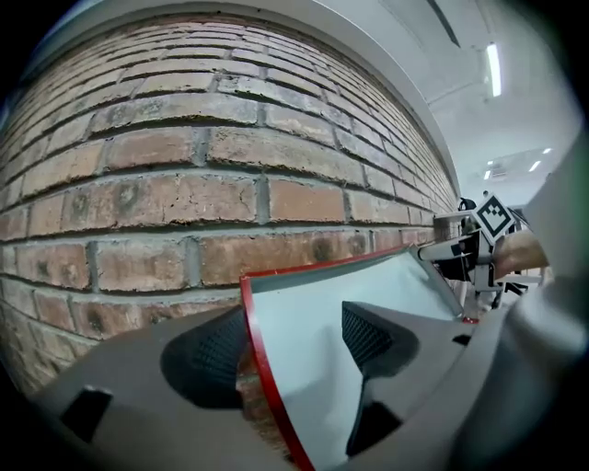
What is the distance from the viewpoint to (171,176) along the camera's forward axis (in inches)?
3.90

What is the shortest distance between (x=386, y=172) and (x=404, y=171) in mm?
137

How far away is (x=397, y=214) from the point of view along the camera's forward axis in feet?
0.865

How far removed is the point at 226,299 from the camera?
0.381ft

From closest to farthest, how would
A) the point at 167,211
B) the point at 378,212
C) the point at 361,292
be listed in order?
the point at 167,211
the point at 361,292
the point at 378,212

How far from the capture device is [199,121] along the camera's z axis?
0.358 ft

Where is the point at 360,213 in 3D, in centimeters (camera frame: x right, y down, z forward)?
(10.2, -3.4, 20.3)

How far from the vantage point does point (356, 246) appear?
0.194 metres

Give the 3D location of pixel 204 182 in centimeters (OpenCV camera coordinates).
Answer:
(-8.4, -5.0, 11.3)

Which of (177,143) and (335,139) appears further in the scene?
(335,139)

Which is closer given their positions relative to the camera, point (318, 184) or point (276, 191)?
point (276, 191)

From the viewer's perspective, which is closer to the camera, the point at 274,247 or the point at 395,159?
the point at 274,247

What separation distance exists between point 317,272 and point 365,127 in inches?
13.19

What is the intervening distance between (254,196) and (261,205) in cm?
1.2

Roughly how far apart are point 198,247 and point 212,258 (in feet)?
0.052

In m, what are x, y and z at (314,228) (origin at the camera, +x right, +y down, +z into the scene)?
(0.023, -0.009, 0.163)

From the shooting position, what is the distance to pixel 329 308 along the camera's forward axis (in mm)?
117

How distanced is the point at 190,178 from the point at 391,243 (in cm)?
32.9

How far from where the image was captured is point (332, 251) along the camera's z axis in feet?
0.568

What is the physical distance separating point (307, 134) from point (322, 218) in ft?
0.400

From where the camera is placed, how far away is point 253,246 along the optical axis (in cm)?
13.1

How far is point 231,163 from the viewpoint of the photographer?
4.91 inches

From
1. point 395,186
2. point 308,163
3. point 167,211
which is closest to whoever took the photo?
point 167,211
